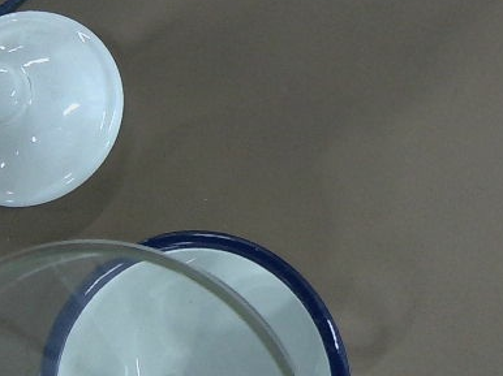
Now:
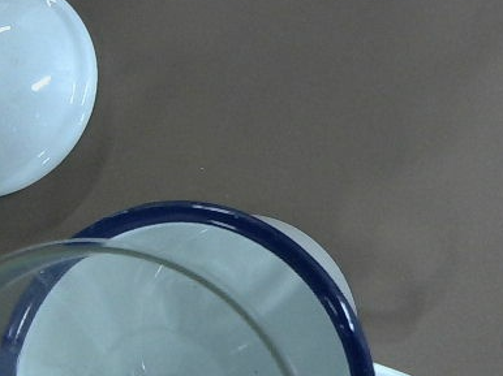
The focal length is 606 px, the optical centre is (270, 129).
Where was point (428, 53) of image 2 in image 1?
[409, 122]
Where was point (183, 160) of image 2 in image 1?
[189, 191]
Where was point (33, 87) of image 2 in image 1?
[67, 116]
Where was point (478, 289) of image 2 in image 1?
[430, 330]
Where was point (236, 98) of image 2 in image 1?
[241, 142]
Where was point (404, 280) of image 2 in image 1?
[368, 316]
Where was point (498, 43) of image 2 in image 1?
[470, 120]
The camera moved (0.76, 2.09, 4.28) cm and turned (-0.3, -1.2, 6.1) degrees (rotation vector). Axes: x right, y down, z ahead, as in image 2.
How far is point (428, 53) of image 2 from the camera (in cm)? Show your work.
Match in image 1: (409, 122)
Lens distortion: small
With the camera's turn undone = (409, 122) rotated by (0.3, 1.2, -6.1) degrees = (421, 103)
Parallax in y = 103 - 53 = 50 px
Pixels from centre = 103 - 129 = -26 px
Depth = (focal length * move down - pixels from centre * move ahead) / parallax = (606 * 2.09 - (-26) * 4.28) / 50 = (1266.54 - (-111.28)) / 50 = 1377.82 / 50 = 27.6 cm
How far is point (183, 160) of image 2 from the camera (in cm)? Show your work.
Match in image 1: (189, 191)
Lens distortion: small
With the camera's turn undone = (189, 191) rotated by (0.3, 1.2, -6.1) degrees = (209, 195)
Parallax in y = 195 - 160 = 35 px
Pixels from centre = 195 - 129 = 66 px
Depth = (focal length * move down - pixels from centre * move ahead) / parallax = (606 * 2.09 - 66 * 4.28) / 35 = (1266.54 - 282.48) / 35 = 984.06 / 35 = 28.1 cm
